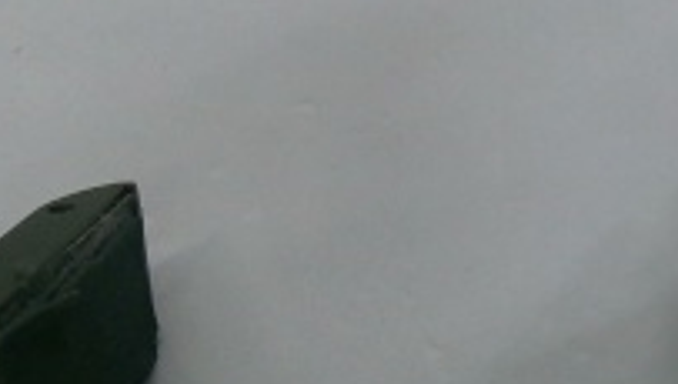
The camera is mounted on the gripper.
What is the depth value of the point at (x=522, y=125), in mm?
The camera is 117 millimeters from the point at (x=522, y=125).

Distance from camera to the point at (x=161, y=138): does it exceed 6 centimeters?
Yes.

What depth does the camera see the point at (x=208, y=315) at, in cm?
The point at (x=208, y=315) sits about 10.5 centimeters away.

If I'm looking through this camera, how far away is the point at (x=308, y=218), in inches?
About 4.4 inches.

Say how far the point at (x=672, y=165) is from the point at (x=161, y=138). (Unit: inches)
Close to 3.2 inches.

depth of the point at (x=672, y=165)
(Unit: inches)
Somewhere near 4.4 inches.

